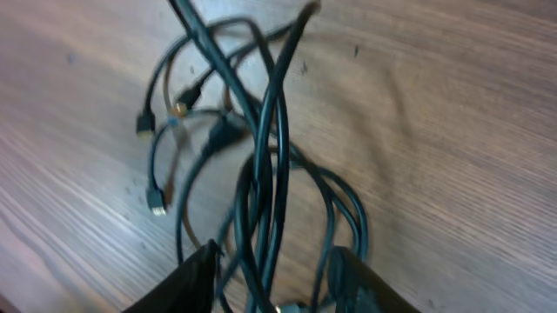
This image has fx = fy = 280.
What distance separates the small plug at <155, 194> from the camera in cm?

27.3 cm

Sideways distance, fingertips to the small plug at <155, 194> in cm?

Left 11.7 cm

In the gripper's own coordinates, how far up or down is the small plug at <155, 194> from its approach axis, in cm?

Down 7.6 cm

